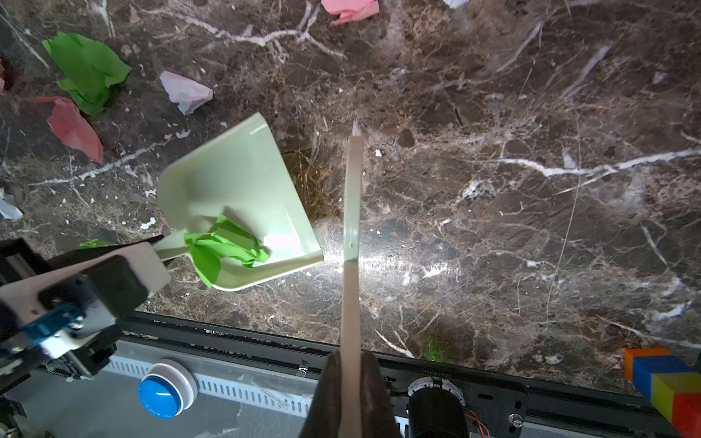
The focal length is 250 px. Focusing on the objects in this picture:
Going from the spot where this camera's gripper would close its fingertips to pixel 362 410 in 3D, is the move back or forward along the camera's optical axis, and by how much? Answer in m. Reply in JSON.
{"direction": "back", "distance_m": 0.025}

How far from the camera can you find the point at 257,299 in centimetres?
33.2

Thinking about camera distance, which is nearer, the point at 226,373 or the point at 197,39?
the point at 197,39

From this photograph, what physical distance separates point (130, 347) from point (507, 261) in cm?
57.3

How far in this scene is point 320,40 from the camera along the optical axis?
0.236 m

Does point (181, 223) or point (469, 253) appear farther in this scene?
point (469, 253)

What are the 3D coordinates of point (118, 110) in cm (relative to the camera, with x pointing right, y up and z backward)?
(-28.2, 13.6, -30.2)

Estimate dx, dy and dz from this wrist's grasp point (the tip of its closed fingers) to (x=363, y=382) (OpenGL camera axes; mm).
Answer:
(6, 5, 16)

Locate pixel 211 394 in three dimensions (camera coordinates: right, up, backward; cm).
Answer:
(-22.0, -25.1, -39.6)

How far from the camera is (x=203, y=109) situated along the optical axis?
0.279 meters

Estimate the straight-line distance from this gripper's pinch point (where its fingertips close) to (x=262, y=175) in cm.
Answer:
17.5

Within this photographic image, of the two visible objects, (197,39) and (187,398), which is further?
(187,398)

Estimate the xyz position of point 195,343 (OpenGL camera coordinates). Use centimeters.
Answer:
(-23.4, -16.7, -37.9)

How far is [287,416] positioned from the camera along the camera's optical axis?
0.373 meters

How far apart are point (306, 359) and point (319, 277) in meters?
0.119

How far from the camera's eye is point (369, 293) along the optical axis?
294mm

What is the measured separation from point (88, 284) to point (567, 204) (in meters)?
0.353

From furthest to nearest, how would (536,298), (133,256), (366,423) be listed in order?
(536,298) > (133,256) > (366,423)

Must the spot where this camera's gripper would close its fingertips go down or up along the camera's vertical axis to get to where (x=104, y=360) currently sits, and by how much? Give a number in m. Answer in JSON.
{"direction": "down", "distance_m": 0.044}

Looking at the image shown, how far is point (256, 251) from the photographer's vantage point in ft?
0.784

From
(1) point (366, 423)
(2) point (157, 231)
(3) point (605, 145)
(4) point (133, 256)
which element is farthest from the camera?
(2) point (157, 231)

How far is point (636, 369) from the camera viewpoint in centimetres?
23.6

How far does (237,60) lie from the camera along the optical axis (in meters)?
0.257

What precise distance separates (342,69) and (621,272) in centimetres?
31.9

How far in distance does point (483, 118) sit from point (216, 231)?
0.855ft

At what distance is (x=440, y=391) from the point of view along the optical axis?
0.278 m

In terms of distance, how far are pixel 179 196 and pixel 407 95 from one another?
0.745 ft
